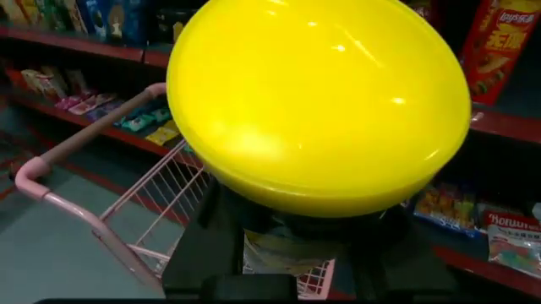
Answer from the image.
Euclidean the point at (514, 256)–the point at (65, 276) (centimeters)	179
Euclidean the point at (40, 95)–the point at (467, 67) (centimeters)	212
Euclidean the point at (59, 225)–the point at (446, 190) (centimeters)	191
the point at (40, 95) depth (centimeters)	165
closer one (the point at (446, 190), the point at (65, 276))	point at (446, 190)
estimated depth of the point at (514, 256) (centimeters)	72
